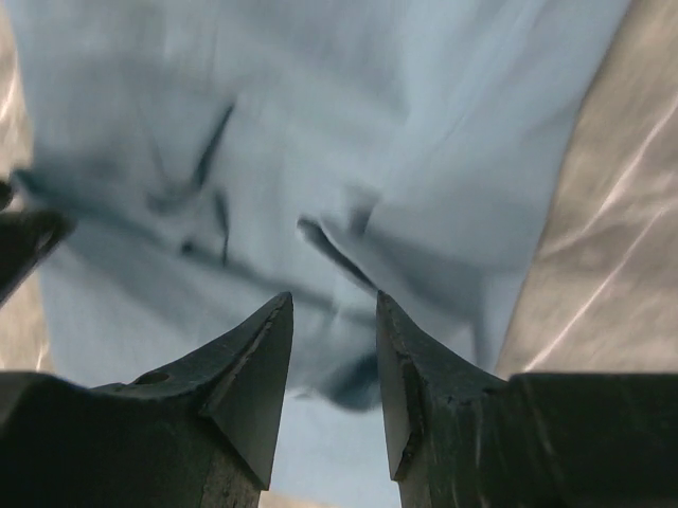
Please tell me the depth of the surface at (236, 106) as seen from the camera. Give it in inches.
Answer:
8.5
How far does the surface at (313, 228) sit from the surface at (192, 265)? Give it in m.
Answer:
0.090
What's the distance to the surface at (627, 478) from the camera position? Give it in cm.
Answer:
2.9
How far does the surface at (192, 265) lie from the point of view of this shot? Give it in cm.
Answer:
25.9
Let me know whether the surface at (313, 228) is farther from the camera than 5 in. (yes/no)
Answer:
Yes.
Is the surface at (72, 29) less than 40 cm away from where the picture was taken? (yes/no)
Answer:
Yes.
